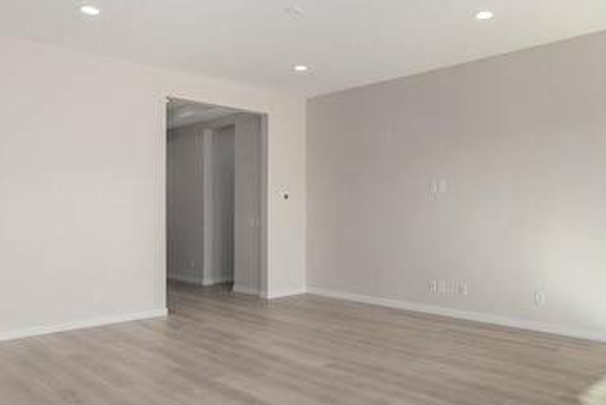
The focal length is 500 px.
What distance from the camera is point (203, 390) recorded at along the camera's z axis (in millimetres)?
3612

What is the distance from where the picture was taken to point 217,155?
30.2ft

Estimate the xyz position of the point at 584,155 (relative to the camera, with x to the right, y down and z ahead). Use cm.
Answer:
(281, -46, 480)

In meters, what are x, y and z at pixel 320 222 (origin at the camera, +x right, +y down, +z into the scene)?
(0.30, 0.30, 7.65)

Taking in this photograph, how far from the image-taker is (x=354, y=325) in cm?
554

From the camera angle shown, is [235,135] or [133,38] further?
[235,135]

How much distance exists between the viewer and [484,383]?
3579 mm

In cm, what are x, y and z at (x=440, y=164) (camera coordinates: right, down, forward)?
(171, -47, 610)

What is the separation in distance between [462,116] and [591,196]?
5.77 feet

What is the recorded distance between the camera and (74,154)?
18.5 ft

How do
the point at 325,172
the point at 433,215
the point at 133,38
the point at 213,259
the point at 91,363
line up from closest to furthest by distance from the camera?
the point at 91,363 → the point at 133,38 → the point at 433,215 → the point at 325,172 → the point at 213,259

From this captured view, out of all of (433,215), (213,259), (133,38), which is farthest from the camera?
(213,259)

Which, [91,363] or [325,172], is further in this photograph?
[325,172]

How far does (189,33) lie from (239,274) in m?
4.32

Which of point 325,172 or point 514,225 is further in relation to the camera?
point 325,172

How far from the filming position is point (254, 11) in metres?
4.38

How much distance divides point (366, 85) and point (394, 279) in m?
2.70

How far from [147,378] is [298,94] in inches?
193

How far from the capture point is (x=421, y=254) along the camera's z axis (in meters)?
6.29

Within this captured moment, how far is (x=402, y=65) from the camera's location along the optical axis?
19.8ft

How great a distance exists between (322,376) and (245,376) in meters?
0.59

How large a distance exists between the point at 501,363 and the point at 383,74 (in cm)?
386

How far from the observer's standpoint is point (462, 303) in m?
5.82
